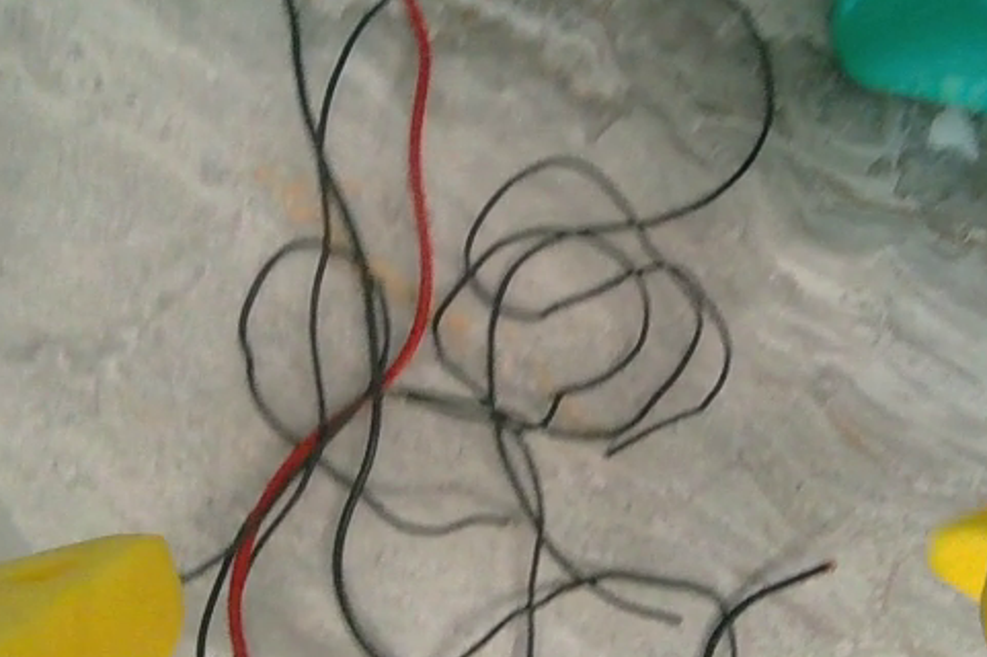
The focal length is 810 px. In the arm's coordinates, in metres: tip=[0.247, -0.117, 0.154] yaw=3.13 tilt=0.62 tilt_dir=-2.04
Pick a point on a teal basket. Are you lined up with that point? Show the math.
Teal basket: pixel (969, 13)
Spot straight below the gripper: (429, 452)
Gap right in the picture ≈ 0.106 m
Gap up in the picture ≈ 0.102 m
Picture right, in the arm's axes = (cos(yaw), sin(yaw)) = (cos(3.13), sin(3.13)) = (-1.000, 0.012)
Picture up, in the arm's axes = (-sin(yaw), cos(yaw)) = (-0.012, -1.000)
Move = gap right * picture right + gap up * picture up = 0.106 * (-1.000, 0.012) + 0.102 * (-0.012, -1.000) = (-0.107, -0.101) m
Goal = tip + move = (0.247, -0.117) + (-0.107, -0.101) = (0.140, -0.218) m
Length of the move = sqrt((-0.107)^2 + (-0.101)^2) = 0.147 m
Lined up (within 0.02 m)? 0.147 >= 0.02, so no
